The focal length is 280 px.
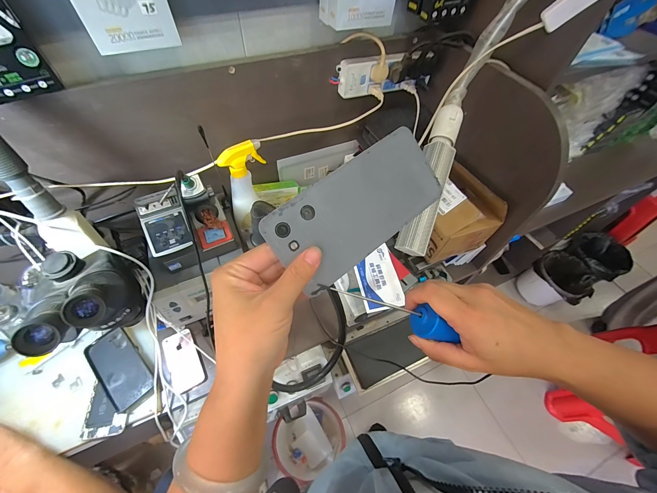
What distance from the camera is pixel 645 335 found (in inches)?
41.32

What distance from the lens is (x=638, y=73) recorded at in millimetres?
782

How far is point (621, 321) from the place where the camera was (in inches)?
54.13

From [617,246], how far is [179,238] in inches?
75.30

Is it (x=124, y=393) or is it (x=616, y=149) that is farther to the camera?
(x=616, y=149)

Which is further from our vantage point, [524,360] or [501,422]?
[501,422]

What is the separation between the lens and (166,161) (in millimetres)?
574

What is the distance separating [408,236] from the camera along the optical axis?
0.369 m

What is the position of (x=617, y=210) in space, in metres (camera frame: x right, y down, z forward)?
(1.395, -0.172, 1.338)

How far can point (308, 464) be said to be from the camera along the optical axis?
3.542 feet

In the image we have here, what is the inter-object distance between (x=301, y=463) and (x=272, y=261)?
1.200m

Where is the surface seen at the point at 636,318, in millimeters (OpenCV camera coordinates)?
(1481, 348, 1333)

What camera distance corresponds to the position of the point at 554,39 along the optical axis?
1.461 feet

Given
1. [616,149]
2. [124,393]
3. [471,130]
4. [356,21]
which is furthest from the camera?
[616,149]

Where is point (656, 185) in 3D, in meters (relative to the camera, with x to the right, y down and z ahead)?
(1.417, -0.262, 1.198)

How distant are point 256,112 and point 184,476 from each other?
0.577m

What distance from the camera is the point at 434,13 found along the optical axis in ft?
1.701

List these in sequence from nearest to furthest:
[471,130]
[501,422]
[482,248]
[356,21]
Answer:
[356,21] < [471,130] < [482,248] < [501,422]

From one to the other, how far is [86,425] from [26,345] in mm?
309

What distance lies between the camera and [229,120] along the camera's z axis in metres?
0.555

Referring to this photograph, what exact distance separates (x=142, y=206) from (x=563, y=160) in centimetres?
73.6

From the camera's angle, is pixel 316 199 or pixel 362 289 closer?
pixel 316 199

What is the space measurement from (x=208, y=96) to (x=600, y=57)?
0.696 m
